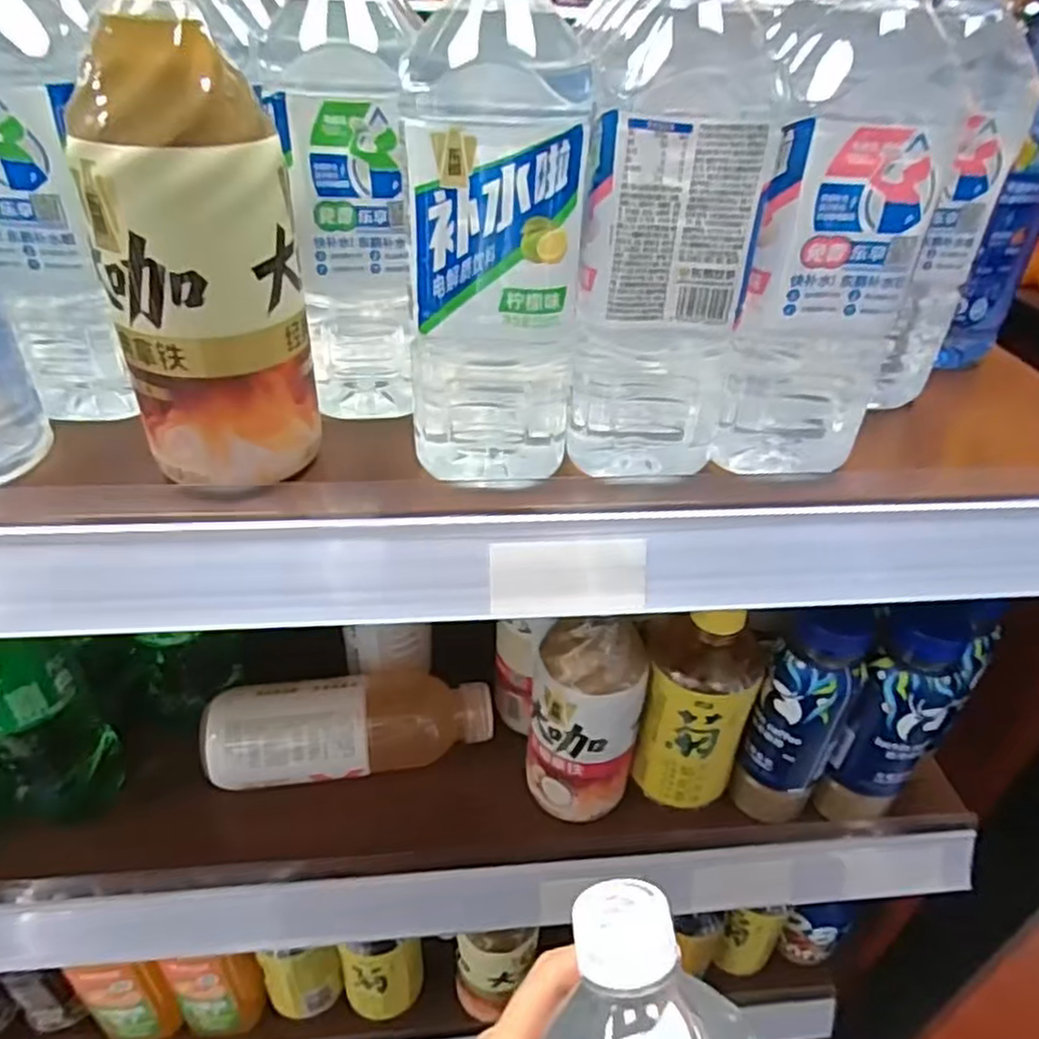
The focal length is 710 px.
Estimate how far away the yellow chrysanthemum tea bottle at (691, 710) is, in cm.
44.4
